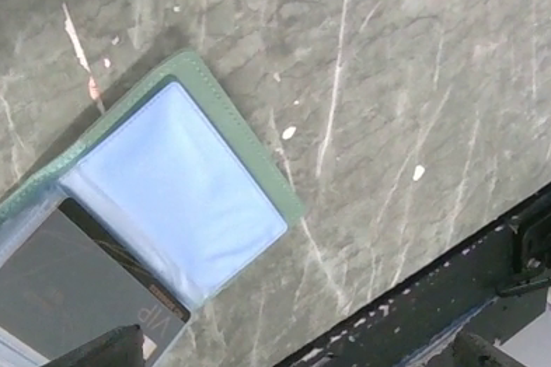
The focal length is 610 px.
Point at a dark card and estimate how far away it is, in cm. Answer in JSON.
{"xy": [72, 287], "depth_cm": 24.3}
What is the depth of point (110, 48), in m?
0.23
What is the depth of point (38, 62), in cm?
22.1
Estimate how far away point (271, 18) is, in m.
0.27
